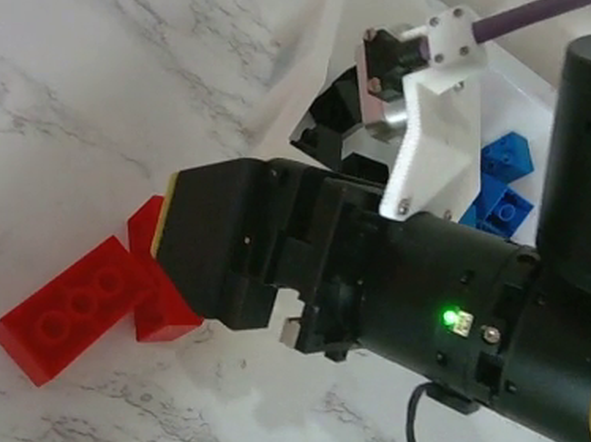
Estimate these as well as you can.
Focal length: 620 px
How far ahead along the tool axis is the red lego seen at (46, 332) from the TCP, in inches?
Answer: 5 inches
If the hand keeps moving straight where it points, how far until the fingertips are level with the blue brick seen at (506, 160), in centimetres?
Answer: 38 centimetres
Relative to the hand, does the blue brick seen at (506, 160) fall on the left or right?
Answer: right
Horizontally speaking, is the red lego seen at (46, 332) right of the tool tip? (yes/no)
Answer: no
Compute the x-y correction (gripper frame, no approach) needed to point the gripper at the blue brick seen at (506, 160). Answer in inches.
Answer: right by 7 inches, then down by 6 inches
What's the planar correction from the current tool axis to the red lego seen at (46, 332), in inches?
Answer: left by 4 inches, then down by 4 inches
